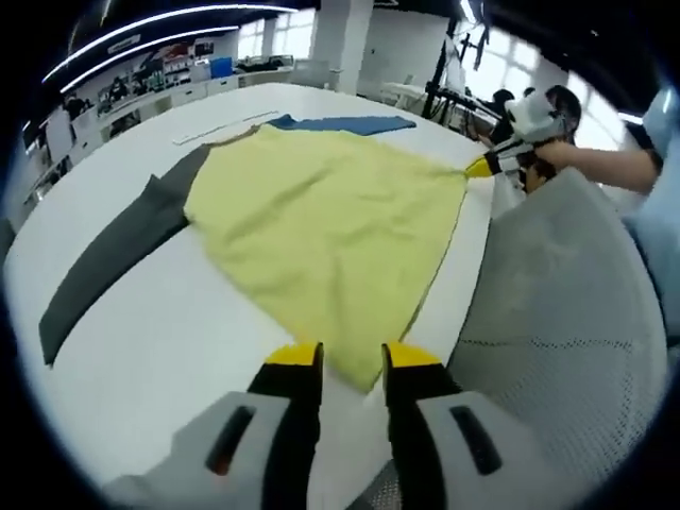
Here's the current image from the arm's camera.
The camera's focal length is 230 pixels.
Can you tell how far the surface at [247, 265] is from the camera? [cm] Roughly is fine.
18
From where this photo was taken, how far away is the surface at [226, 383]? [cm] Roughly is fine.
11
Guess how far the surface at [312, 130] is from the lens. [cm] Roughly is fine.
41
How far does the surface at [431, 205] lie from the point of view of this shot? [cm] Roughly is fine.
29
